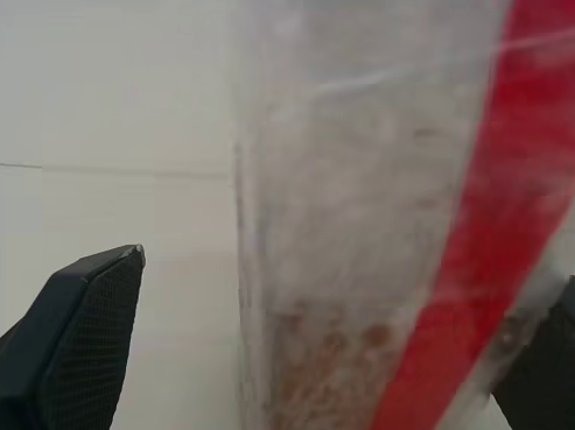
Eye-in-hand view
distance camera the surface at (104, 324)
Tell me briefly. 3.0 inches.
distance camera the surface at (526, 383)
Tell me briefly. 2.9 inches.
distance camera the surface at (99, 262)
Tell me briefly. 3.2 inches.
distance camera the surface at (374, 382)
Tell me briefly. 3.2 inches.
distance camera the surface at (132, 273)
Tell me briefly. 3.7 inches.
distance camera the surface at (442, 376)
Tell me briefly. 3.0 inches.
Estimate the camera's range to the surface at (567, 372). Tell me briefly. About 2.7 inches from the camera.
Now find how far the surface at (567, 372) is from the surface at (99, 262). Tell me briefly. Somewhere around 3.0 inches.
